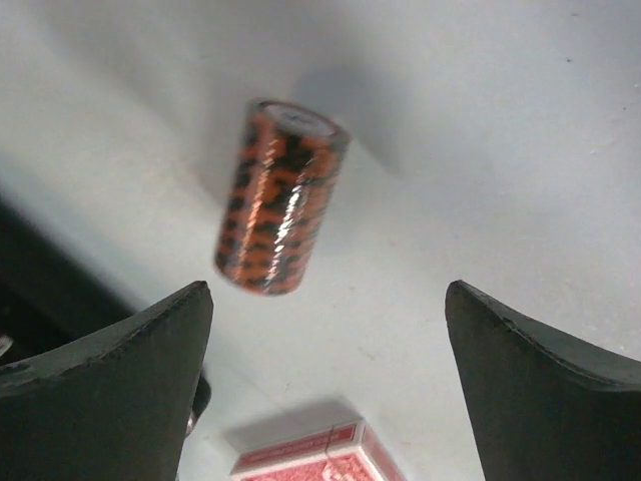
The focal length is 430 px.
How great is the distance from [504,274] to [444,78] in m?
0.09

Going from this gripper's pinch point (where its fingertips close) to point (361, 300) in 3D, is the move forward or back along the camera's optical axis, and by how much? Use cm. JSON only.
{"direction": "forward", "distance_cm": 5.7}

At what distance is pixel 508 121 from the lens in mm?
160

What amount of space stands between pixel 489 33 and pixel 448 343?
134 millimetres

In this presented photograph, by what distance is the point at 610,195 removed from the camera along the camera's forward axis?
161 millimetres

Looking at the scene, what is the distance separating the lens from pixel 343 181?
18.5cm

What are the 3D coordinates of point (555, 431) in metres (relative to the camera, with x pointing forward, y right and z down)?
(0.076, 0.043, 0.035)

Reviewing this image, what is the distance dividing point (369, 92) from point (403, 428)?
6.85 inches

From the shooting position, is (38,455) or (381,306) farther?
(381,306)

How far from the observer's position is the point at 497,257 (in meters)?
0.18

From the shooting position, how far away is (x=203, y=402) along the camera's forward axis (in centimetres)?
24.3

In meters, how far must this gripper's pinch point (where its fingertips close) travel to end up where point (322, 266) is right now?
0.06

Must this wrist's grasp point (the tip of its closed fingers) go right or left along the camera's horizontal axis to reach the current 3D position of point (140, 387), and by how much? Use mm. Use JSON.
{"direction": "left", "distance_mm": 42}

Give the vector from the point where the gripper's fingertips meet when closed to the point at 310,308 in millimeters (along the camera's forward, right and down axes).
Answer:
(66, -7, 16)

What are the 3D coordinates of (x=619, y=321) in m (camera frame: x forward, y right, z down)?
(0.180, 0.128, 0.034)

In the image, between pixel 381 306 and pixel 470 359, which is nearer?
pixel 470 359

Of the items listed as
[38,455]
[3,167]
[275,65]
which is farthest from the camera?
[3,167]

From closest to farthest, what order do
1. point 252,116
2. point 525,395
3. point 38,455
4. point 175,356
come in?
1. point 38,455
2. point 525,395
3. point 175,356
4. point 252,116

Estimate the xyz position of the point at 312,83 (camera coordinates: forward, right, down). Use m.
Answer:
(0.172, -0.003, -0.062)

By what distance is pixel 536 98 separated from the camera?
0.15 meters

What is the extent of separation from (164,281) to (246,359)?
0.202 feet

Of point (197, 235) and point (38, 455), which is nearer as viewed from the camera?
point (38, 455)

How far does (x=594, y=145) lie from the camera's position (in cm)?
15.6

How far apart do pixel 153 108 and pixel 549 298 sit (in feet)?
0.63

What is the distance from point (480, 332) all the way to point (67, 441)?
0.10 m

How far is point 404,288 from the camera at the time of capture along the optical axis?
19.8 cm

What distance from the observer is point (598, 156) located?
15.7 centimetres
